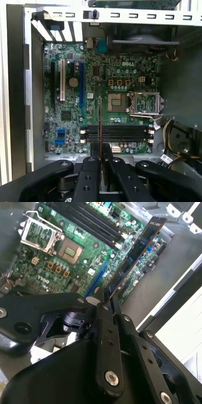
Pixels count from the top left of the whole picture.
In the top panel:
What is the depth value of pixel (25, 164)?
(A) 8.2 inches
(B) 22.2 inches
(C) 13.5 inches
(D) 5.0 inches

(A) 8.2 inches

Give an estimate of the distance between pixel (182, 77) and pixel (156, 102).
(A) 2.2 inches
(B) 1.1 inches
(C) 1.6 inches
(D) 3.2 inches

(D) 3.2 inches

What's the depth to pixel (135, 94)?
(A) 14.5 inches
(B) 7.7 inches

(A) 14.5 inches

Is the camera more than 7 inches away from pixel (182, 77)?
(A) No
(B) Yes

(B) Yes

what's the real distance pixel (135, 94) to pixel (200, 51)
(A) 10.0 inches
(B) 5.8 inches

(B) 5.8 inches

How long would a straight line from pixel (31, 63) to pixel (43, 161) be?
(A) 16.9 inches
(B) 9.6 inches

(B) 9.6 inches

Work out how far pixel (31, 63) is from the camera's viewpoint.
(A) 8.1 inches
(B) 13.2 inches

(A) 8.1 inches

